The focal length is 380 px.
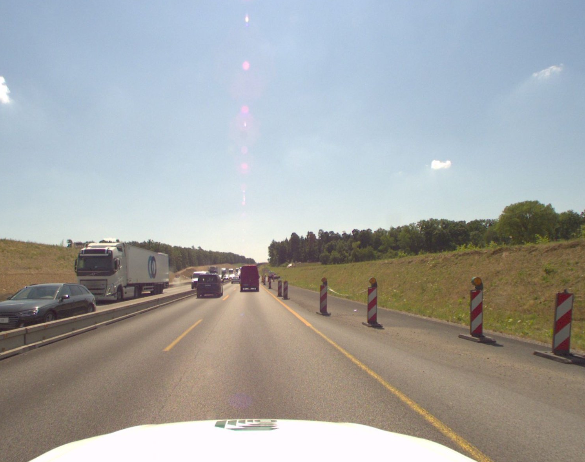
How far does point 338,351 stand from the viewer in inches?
298

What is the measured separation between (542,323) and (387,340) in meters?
7.08

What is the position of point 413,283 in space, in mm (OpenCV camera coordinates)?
(7923, 3577, 26857)

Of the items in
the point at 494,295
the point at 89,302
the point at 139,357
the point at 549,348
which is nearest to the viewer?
the point at 139,357

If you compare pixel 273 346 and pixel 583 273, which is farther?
pixel 583 273

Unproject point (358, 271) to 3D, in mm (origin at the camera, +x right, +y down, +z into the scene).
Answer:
(7143, 4616, 44587)

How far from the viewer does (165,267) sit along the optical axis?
3687 centimetres

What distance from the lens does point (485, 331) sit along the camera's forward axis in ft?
36.2

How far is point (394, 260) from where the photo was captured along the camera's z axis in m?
37.1

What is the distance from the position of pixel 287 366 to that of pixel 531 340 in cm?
665

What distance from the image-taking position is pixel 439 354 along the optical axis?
7600mm

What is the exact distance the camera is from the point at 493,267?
2123cm

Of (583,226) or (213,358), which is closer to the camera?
(213,358)

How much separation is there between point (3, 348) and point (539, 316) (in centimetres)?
1591

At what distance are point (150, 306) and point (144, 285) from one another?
15.2 metres

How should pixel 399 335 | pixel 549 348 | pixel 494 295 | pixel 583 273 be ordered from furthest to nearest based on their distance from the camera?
pixel 494 295, pixel 583 273, pixel 399 335, pixel 549 348

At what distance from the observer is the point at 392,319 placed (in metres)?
13.6

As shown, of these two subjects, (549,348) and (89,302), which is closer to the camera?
(549,348)

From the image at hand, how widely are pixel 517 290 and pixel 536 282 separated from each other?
2.30ft

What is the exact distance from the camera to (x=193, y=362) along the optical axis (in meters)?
6.45

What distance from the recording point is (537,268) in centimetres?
1789

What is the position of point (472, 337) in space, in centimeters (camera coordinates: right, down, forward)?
(411, 249, 934)

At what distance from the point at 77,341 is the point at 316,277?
2222 inches
